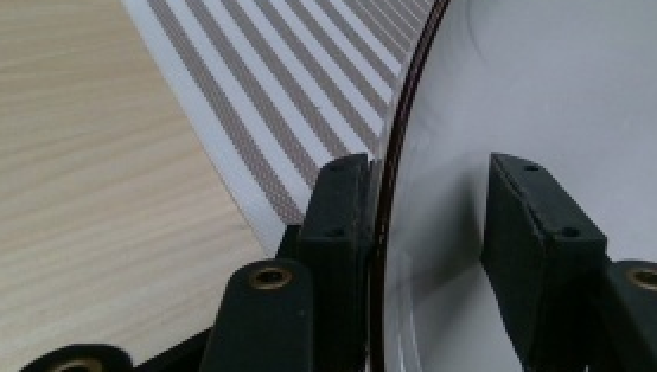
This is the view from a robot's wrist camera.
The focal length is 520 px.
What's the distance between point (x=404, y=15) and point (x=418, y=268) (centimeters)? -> 33.7 cm
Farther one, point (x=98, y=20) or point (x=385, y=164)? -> point (x=98, y=20)
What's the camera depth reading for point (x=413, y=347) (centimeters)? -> 9.0 cm
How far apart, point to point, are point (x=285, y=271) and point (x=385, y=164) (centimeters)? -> 2.2 cm
